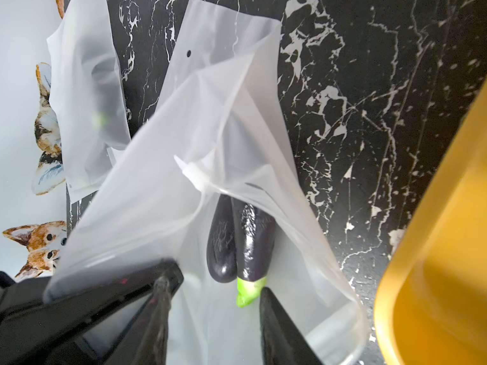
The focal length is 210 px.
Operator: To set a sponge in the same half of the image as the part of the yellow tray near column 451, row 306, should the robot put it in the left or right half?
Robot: Right.
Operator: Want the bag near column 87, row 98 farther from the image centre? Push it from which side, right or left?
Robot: Right.
